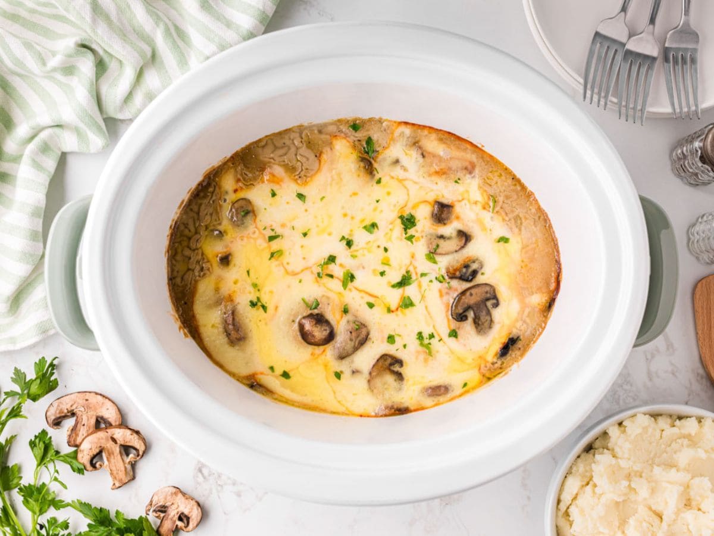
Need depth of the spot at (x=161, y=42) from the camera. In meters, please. 0.66
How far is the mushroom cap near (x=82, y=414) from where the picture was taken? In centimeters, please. 68
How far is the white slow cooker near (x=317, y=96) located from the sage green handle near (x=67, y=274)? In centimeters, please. 19
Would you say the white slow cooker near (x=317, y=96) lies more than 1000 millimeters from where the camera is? No
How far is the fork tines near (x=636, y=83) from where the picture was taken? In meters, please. 0.63
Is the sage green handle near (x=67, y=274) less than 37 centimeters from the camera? No
